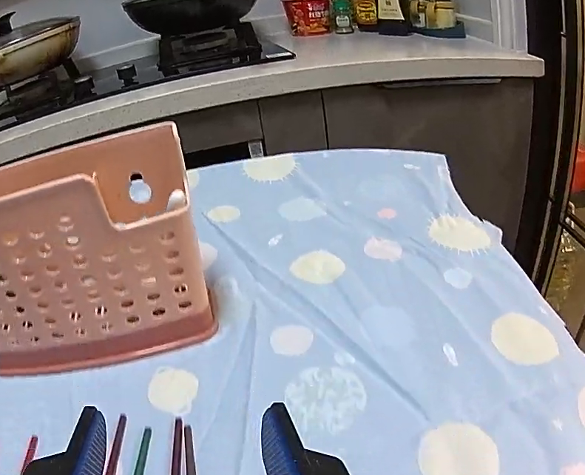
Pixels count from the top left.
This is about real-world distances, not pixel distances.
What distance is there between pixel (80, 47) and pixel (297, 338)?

Around 122.3 cm.

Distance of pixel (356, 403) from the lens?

Around 26.8 cm.

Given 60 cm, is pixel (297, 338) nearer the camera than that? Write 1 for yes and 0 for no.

1

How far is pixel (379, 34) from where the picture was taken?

Around 110.8 cm.

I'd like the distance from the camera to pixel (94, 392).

Around 28.3 cm.

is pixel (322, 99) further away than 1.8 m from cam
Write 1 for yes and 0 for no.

0

